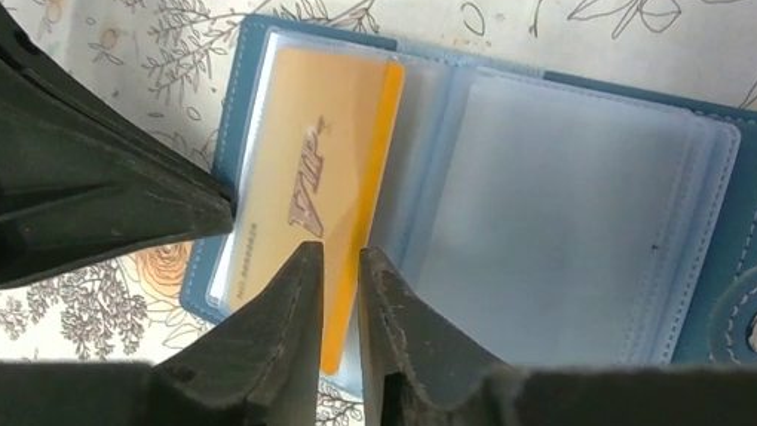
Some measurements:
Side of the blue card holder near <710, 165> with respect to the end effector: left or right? right
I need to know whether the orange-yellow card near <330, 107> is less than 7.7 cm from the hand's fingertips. yes
